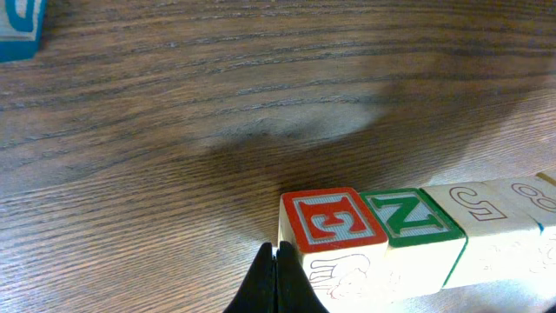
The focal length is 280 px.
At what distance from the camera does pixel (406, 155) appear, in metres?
0.138 metres
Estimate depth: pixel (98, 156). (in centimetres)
8.1 centimetres
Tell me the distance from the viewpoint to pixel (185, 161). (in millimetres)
92 millimetres
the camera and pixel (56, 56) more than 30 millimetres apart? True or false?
True
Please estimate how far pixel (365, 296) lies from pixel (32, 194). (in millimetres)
109 millimetres
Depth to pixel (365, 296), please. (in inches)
4.0 inches
